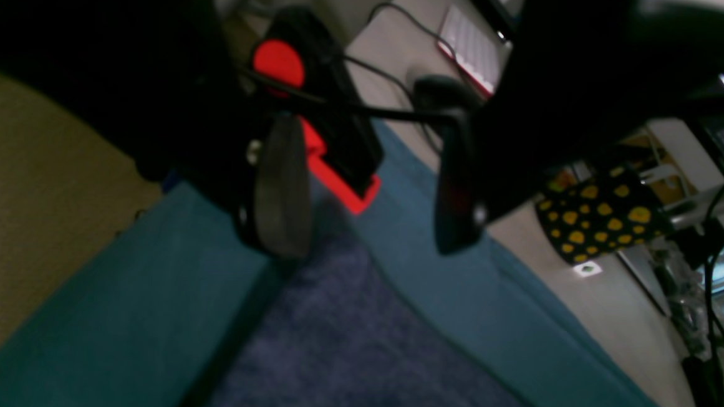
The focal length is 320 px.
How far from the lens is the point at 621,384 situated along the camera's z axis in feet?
0.982

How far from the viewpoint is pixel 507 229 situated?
1.014 ft

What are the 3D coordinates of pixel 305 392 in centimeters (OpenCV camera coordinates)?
(-1.9, 6.2, 11.1)

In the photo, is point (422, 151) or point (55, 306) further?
point (422, 151)

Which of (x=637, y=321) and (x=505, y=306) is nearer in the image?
(x=505, y=306)

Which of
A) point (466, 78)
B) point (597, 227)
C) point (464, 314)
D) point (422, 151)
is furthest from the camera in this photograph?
point (466, 78)

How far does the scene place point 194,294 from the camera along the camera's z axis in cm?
10.4

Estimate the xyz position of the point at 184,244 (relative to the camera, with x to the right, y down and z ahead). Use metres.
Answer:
(-0.058, 0.013, 0.108)

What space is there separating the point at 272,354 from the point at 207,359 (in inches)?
0.76

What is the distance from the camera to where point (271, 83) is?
0.138 meters

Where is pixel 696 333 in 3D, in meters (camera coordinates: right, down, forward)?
(0.611, 0.236, 0.591)

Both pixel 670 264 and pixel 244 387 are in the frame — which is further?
pixel 670 264

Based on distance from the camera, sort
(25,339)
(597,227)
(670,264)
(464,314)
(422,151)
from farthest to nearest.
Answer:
1. (670,264)
2. (597,227)
3. (422,151)
4. (464,314)
5. (25,339)

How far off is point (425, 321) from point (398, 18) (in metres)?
0.357

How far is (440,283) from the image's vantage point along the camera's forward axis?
0.189m

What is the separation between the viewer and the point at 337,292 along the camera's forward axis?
0.135m

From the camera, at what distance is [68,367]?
8.0cm

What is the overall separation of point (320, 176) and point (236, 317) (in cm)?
7.1

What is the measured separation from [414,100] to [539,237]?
0.698ft

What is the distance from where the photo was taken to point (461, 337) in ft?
0.587

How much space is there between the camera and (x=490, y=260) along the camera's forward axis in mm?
248

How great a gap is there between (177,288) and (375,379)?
0.080m

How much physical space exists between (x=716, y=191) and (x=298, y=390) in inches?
31.41
